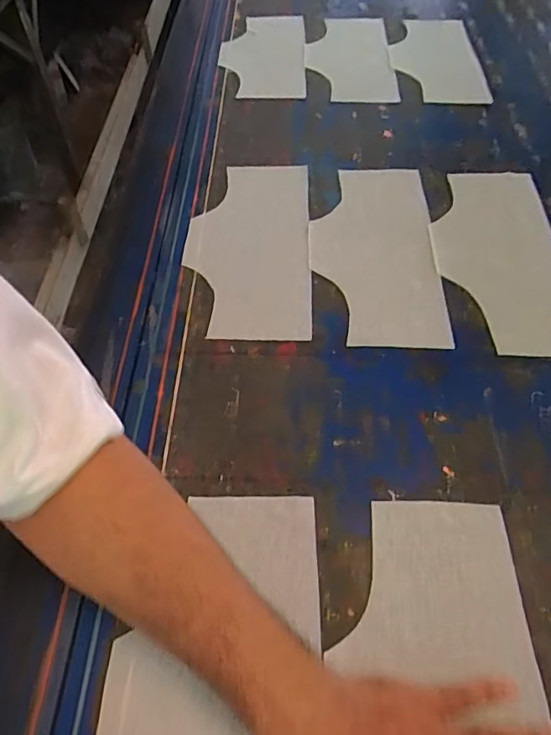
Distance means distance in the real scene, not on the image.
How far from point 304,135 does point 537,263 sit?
38.8cm

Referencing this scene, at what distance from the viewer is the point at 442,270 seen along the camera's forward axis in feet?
1.893

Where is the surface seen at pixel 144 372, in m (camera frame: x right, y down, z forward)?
(-0.135, 0.005, 0.519)

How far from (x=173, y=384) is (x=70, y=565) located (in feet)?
0.754

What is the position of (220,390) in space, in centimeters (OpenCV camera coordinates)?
(-5.5, 2.3, 49.7)

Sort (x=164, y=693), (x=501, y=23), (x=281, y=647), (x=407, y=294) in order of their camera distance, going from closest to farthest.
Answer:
1. (x=281, y=647)
2. (x=164, y=693)
3. (x=407, y=294)
4. (x=501, y=23)

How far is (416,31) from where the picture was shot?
945 mm

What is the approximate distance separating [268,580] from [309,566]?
34 millimetres

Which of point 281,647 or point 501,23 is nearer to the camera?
point 281,647

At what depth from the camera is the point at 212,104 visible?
82.2cm

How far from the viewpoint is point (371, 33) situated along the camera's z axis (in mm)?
933

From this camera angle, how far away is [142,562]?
0.962ft

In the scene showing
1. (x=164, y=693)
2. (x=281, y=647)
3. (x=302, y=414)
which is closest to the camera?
(x=281, y=647)

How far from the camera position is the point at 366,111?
2.567ft

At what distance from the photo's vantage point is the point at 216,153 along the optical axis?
2.481 ft

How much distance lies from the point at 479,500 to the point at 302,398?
0.590 feet

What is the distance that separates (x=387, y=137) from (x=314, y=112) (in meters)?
0.126

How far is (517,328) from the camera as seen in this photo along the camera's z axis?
20.72 inches

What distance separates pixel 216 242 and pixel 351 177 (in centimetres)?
21.5

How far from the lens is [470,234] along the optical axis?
1.961 feet

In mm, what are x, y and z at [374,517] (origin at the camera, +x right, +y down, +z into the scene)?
(83, 126, 423)

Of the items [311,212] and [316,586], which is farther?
[311,212]

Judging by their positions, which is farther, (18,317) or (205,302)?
(205,302)
